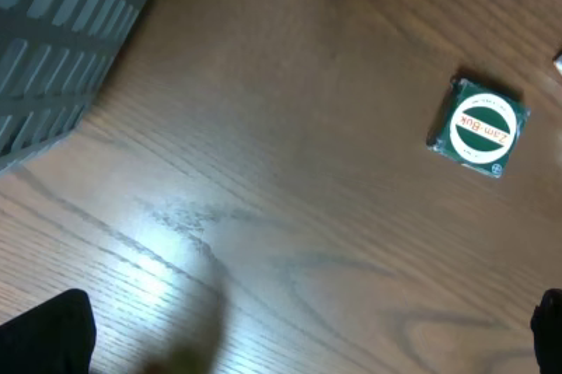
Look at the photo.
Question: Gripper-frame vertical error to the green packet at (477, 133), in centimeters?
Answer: Go 7.1 centimeters down.

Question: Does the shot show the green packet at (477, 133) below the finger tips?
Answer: No.

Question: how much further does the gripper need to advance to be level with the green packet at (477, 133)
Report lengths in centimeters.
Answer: The green packet at (477, 133): 26.4 centimeters.

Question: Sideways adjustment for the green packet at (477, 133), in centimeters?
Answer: It comes to 13.3 centimeters to the right.

